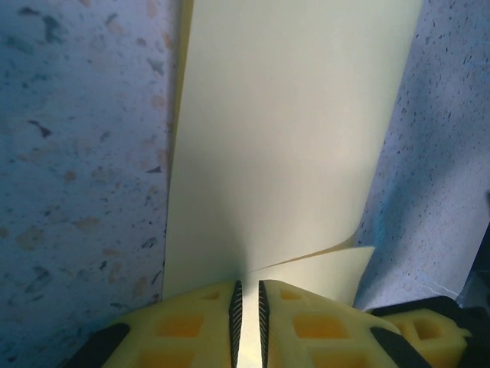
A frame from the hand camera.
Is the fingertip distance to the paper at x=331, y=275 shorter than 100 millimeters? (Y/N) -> Y.
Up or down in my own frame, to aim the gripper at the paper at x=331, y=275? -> Down.
